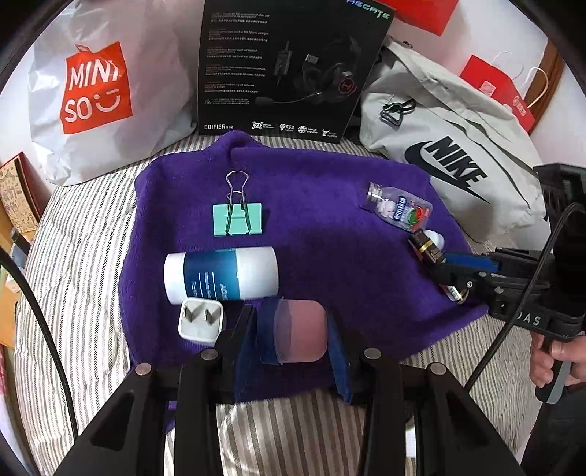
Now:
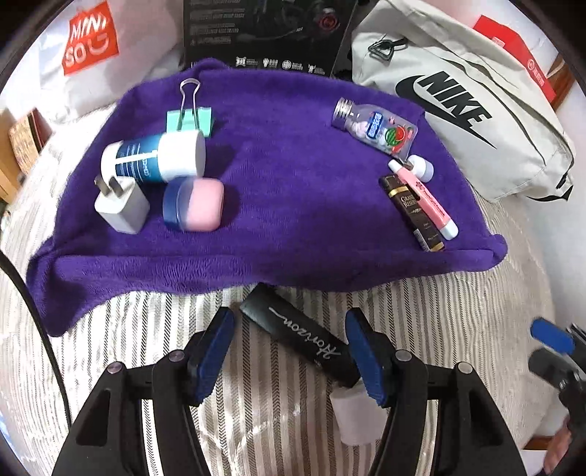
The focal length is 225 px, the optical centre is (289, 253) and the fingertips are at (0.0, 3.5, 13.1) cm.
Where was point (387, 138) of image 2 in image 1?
[409, 219]
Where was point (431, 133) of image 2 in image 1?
[434, 195]
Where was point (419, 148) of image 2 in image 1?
[431, 221]
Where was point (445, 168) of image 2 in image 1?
[451, 235]
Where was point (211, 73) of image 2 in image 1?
[244, 151]
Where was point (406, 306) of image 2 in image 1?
[432, 358]
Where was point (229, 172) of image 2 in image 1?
[292, 277]
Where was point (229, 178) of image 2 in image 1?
[294, 283]
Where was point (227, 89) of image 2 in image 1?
[258, 168]
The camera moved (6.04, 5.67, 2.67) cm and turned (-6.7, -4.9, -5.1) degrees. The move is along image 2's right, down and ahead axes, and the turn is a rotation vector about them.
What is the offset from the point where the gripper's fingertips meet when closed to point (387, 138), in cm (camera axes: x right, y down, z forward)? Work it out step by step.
Same point in image 1: (409, 219)
Lens distortion: too large to triangulate
Depth by eye: about 17.2 cm
Right of the camera: about 8.9 cm
Down from the camera: about -10.5 cm
From the fingertips = (right, down, depth) - fingertips = (8.9, -10.5, 17.2) - (0.0, 3.5, 13.1) = (8.9, -14.0, 4.1) cm
If I closed now, would that point be between the fingertips? no
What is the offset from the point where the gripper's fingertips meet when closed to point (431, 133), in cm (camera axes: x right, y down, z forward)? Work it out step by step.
Same point in image 1: (434, 195)
Lens distortion: too large to triangulate
Depth by eye: about 18.6 cm
Right of the camera: about 15.6 cm
Down from the camera: about -13.3 cm
From the fingertips = (right, down, depth) - fingertips = (15.6, -13.3, 18.6) - (0.0, 3.5, 13.1) = (15.6, -16.8, 5.5) cm
If I closed now, would that point be between the fingertips? no
